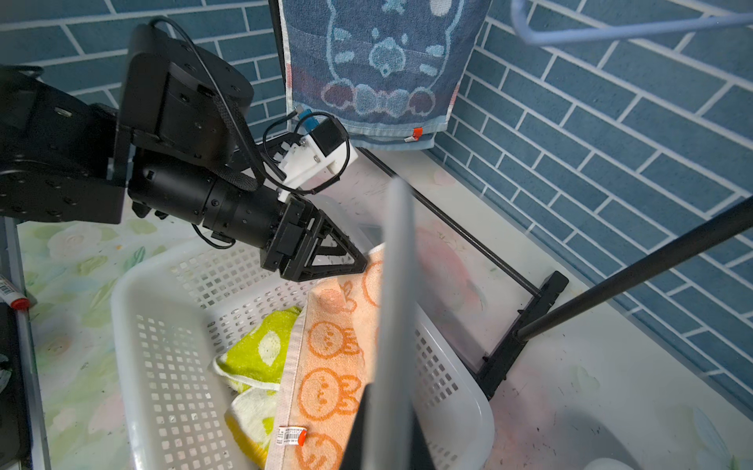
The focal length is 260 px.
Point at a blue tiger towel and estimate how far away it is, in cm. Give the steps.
Position in the image: (375, 57)
Edges: (286, 74), (461, 74)
Apparent size = 461 - 286 = 175 px
Physical size ≈ 23.3 cm
Depth = focal length × physical size / apparent size = 260 × 23.3 / 175 = 34.6 cm
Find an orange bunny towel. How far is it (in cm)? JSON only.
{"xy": [330, 364], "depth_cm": 30.6}
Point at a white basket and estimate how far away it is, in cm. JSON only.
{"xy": [197, 296], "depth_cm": 34.7}
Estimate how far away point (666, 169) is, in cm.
36.2
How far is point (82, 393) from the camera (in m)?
0.311
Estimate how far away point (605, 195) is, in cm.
42.9
